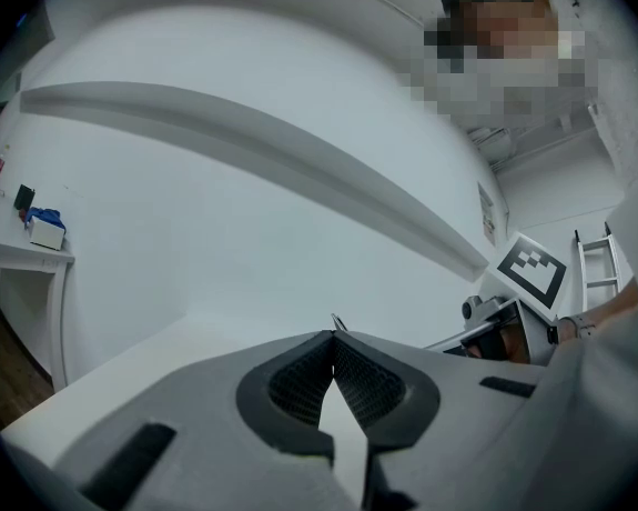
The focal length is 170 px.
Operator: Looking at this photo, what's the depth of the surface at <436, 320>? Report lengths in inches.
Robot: 33.1 in
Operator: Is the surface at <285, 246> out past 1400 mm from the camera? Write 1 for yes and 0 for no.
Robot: 0
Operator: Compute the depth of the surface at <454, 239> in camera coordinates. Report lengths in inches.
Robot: 32.8 in
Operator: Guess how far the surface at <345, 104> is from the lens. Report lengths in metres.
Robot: 0.595 m
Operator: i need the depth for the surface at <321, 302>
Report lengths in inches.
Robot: 24.5 in
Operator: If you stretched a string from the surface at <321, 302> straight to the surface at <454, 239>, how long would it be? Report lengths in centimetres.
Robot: 88.1 cm
